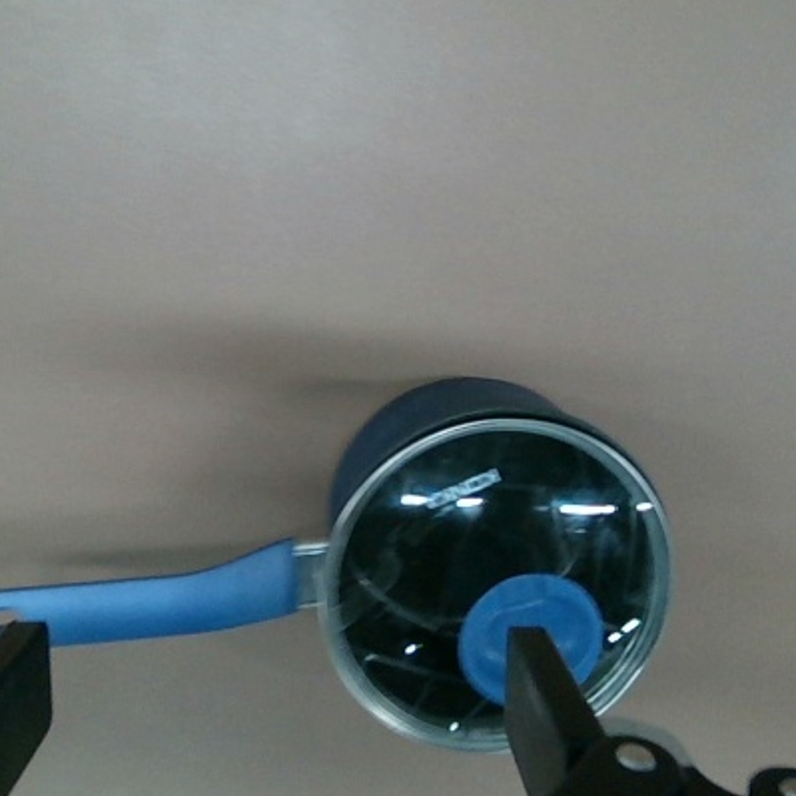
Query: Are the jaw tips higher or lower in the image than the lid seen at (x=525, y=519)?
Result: lower
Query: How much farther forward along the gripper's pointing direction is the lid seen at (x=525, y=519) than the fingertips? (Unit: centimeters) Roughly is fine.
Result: 18
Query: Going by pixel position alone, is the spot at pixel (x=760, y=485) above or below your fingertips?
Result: above
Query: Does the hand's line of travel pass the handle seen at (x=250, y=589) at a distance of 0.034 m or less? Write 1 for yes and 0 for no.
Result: 0
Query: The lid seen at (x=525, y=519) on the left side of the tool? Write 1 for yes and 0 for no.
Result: 0
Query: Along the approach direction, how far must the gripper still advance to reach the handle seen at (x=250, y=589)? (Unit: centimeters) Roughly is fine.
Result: 20
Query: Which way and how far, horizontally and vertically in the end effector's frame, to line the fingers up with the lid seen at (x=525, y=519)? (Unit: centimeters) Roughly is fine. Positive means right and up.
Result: 10, -3
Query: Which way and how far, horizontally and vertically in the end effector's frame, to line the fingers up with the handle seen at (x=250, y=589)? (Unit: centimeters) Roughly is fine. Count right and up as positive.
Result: -3, -7
